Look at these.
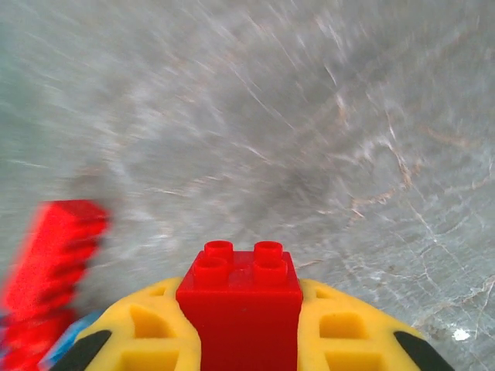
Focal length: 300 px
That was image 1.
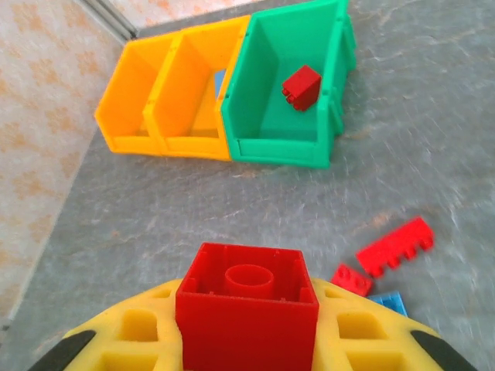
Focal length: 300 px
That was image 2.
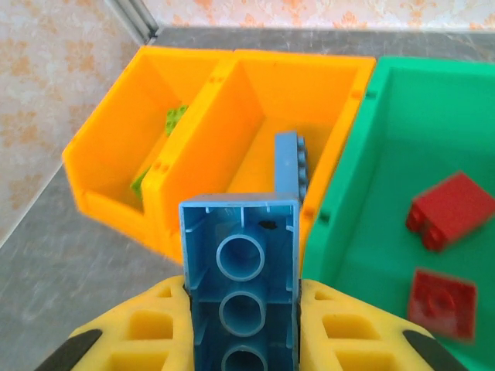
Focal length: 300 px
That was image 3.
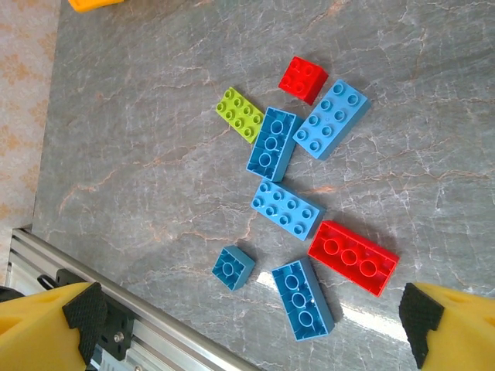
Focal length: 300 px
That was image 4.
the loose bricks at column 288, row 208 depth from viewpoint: 27.1 cm
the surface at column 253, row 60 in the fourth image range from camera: 32.4 cm
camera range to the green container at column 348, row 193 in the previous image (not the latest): 17.6 cm
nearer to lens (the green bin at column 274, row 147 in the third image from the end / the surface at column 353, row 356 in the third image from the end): the surface at column 353, row 356 in the third image from the end
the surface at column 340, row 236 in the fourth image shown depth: 25.1 cm
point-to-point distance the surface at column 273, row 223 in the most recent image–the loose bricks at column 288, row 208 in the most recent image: 3.7 cm
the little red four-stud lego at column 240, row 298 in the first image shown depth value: 7.0 cm
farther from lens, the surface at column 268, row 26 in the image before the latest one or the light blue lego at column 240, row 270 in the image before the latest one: the surface at column 268, row 26 in the image before the latest one
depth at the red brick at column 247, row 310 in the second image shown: 6.2 cm
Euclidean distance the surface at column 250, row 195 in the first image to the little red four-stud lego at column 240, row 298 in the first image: 10.4 cm
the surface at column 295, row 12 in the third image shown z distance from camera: 38.3 cm
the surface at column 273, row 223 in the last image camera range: 30.2 cm
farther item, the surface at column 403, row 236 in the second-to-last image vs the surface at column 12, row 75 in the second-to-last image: the surface at column 12, row 75 in the second-to-last image
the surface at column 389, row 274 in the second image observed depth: 27.6 cm
